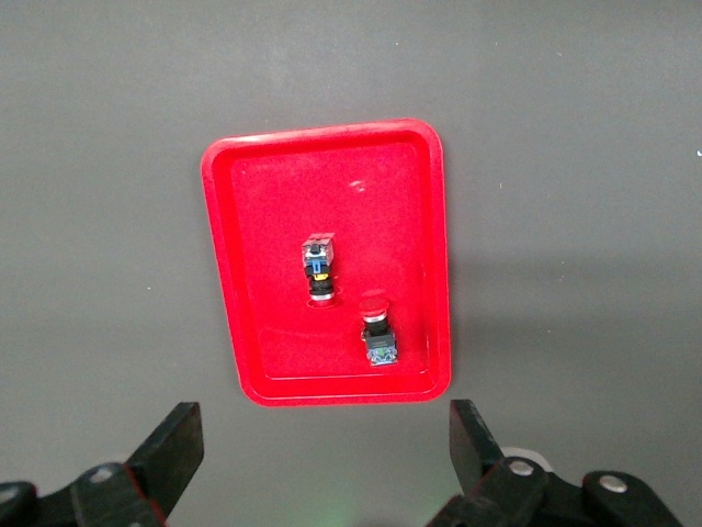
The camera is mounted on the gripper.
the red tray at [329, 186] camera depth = 49.1 cm
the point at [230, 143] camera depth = 46.5 cm
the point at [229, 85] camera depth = 47.0 cm
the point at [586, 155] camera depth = 45.9 cm
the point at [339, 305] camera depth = 53.0 cm
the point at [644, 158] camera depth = 45.5 cm
